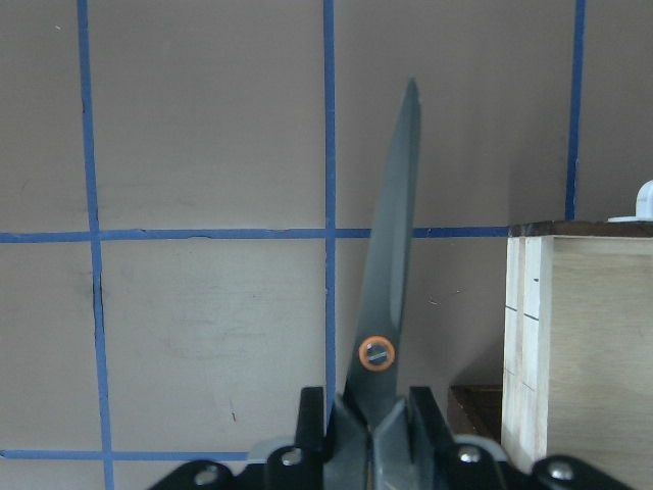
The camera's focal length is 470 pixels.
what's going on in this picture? a gripper is holding a pair of closed grey scissors over a surface marked with a grid of blue lines, with part of a wooden box on the right.
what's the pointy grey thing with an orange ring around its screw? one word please scissors
what is distance of the point at [249, 241] to the camera 48.2 centimetres
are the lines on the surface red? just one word no
